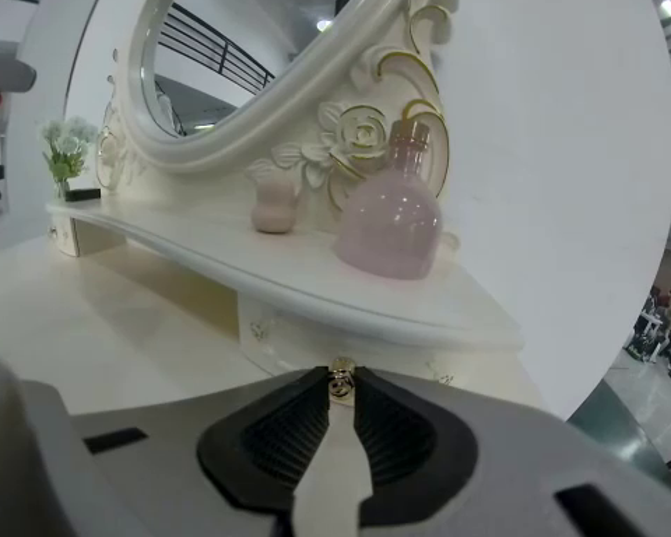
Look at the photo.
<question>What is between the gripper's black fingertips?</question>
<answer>A small gold knob is between the gripper's black fingertips.</answer>
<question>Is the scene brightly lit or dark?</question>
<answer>The scene is brightly lit.</answer>
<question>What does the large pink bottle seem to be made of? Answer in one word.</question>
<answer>Glass</answer>
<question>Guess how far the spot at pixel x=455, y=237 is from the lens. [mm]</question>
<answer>201</answer>
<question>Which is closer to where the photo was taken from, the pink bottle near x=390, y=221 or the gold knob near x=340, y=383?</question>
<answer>gold knob</answer>
